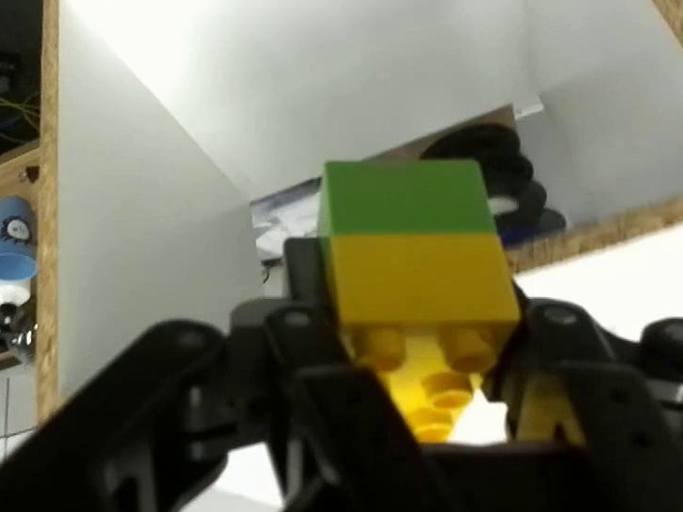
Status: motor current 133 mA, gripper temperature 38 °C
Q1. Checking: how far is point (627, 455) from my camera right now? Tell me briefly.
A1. Depth: 88 millimeters.

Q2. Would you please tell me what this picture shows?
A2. The picture shows a black gripper holding green and yellow toy building blocks in front of white panels with exposed particle-board edges.

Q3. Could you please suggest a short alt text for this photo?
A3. Black gripper holding toy building blocks

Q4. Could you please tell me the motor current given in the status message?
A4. 133 mA

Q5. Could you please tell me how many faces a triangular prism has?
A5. A triangular prism has five faces.

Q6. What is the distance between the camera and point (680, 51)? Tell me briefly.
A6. Close to 268 millimeters.

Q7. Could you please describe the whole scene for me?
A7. A black mechanical gripper holds a green and yellow stack of toy bricks close to the camera, with more yellow brick visible just below. Behind it are white panels with rough particle-board edges, and some dark rounded items and papers lie further back. At the left edge, a blue cup-like item and other clutter can be partly seen.

